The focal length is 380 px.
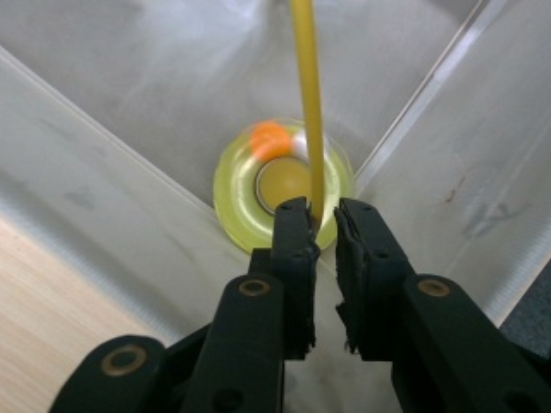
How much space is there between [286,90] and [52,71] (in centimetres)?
17.0

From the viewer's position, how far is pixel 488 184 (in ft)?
0.392

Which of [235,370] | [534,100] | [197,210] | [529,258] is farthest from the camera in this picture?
[197,210]

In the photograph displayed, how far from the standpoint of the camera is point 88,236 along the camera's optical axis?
109mm

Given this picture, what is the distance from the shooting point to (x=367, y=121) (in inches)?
10.65

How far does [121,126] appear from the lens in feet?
0.904

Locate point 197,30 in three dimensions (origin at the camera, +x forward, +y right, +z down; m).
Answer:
(0.270, -0.056, -0.127)

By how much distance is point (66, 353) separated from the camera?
0.949 feet

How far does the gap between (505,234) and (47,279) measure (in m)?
0.304

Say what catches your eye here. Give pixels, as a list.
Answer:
- thin yellow cord (307, 85)
- translucent yellow disc (271, 184)

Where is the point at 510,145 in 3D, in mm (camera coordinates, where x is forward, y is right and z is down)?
(122, 79, -20)

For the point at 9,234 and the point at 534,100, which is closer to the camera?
the point at 534,100

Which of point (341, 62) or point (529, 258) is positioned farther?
point (341, 62)

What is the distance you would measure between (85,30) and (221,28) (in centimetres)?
9.8

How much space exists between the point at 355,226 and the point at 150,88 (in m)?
0.231

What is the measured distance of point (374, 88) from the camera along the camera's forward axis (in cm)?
26.9

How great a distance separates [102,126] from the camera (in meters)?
0.276

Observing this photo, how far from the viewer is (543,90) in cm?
12.4
